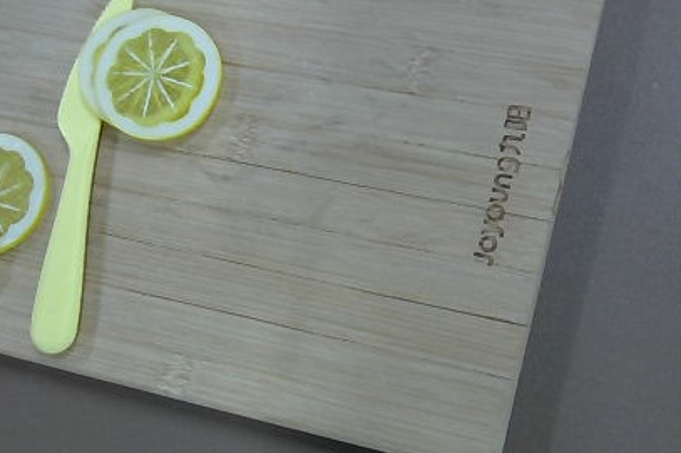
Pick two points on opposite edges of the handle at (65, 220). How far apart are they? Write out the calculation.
True size ≈ 9.6 cm
Edges: (51, 353), (74, 147)
Apparent size = √((74 - 51)² + (353 - 147)²) = 207 px
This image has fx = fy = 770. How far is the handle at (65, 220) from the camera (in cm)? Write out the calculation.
Depth = focal length × true size / apparent size = 770 × 9.6 / 207 = 35.7 cm
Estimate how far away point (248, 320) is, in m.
0.337
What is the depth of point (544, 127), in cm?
32.4
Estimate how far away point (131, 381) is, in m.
0.343
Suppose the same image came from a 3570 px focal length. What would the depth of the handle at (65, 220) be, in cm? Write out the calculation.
Depth = focal length × true size / apparent size = 3570 × 9.6 / 207 = 165.6 cm
